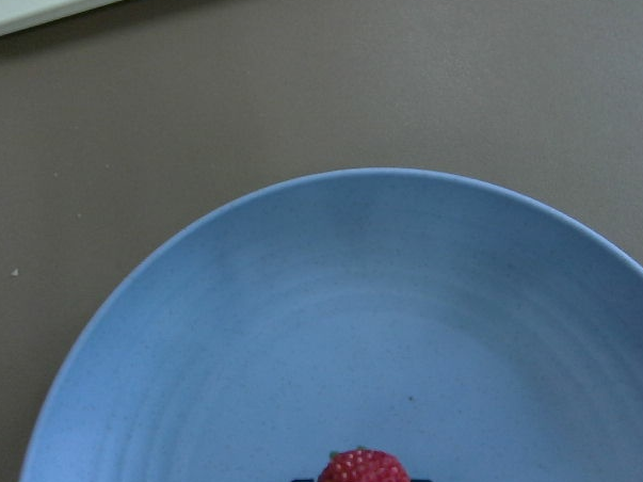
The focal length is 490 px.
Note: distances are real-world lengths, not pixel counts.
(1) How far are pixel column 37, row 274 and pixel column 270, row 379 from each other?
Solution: roughly 110 millimetres
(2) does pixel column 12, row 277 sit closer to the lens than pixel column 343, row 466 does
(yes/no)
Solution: no
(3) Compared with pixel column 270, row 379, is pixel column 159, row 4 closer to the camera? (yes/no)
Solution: no
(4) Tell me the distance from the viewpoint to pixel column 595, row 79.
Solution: I'd say 201 millimetres.
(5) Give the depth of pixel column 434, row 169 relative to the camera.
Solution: Roughly 198 millimetres from the viewpoint.
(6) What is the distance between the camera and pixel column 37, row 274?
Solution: It's 205 millimetres away.
